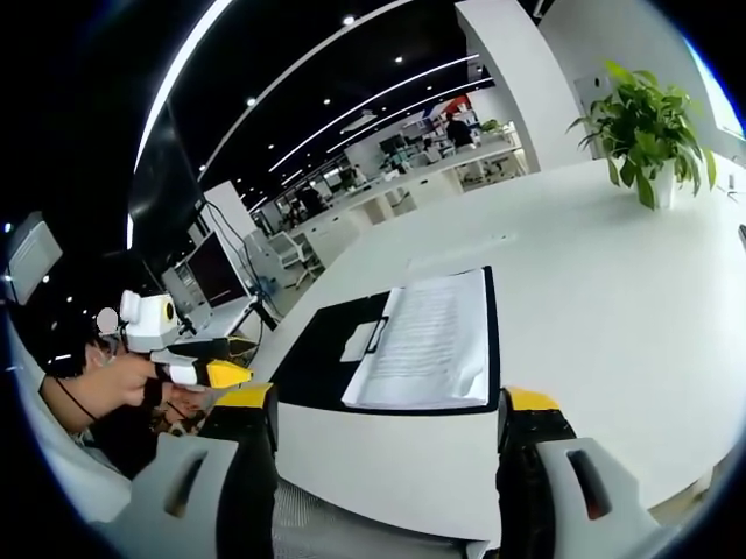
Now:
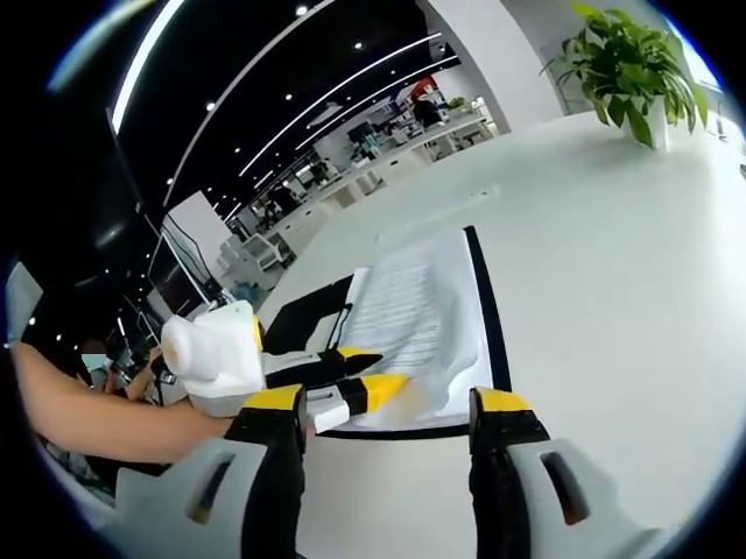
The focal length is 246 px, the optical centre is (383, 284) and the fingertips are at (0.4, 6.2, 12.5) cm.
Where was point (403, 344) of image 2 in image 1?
[429, 351]
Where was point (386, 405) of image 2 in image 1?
[413, 392]
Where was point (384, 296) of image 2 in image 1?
[414, 314]
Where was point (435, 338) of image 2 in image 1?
[452, 349]
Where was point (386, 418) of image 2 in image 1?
[412, 401]
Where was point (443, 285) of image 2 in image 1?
[462, 313]
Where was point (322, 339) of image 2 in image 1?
[361, 341]
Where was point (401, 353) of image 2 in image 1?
[427, 358]
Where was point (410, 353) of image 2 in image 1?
[434, 358]
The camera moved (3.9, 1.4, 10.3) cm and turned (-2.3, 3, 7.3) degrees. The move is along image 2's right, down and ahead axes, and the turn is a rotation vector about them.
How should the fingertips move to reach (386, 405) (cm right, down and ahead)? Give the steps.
Same point in image 1: (413, 392)
Lens distortion: small
Without the rotation = (413, 392) rotated by (2.3, -3, -7.3) degrees = (412, 376)
Shift in y = 376 − 405 = -29 px
Pixels from centre = 376 − 284 = 92 px
Depth = (focal length × move down − pixels from centre × move ahead) ÷ shift = (246 × 1.4 − 92 × 10.3) ÷ (-29) = (344.4 − 947.6) ÷ (-29) = -603.2 ÷ (-29) = 20.8 cm
Right of the camera ≈ 0.3 cm
Down from the camera ≈ 11.2 cm
Offset = (right, down, depth) − fingertips = (0.3, 11.2, 20.8) − (0.4, 6.2, 12.5) = (-0.1, 5.0, 8.3) cm
Is that point where the fingertips would close? no
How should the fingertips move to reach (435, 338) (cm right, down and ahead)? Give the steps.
Same point in image 1: (452, 349)
Lens distortion: too large to triangulate
Estimated depth ≈ 23.9 cm
Right of the camera ≈ 5.2 cm
Down from the camera ≈ 5.4 cm
Offset = (right, down, depth) − fingertips = (5.2, 5.4, 23.9) − (0.4, 6.2, 12.5) = (4.8, -0.8, 11.4) cm
Is that point where the fingertips would close? no
